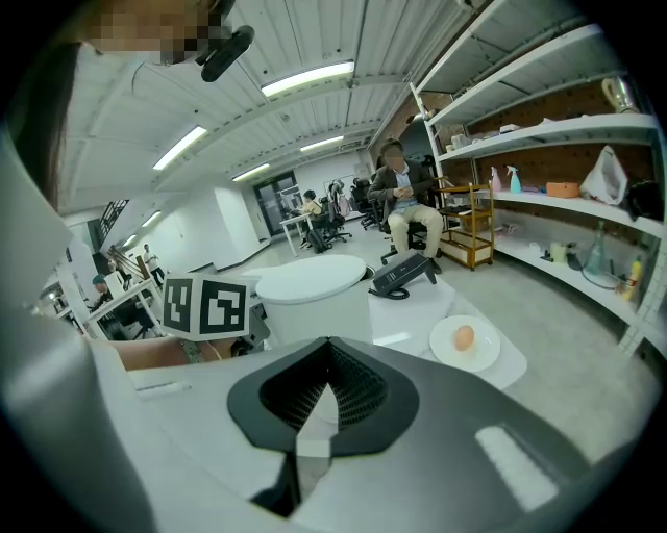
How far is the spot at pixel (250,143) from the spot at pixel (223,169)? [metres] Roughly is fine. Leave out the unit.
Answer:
1.4
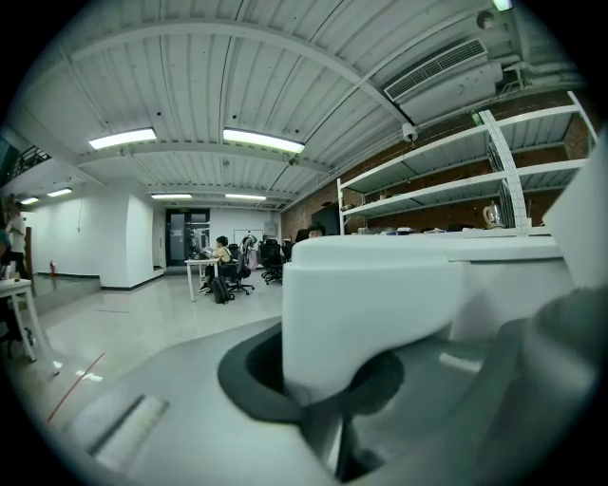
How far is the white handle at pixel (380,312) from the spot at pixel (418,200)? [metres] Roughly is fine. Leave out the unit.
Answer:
1.7
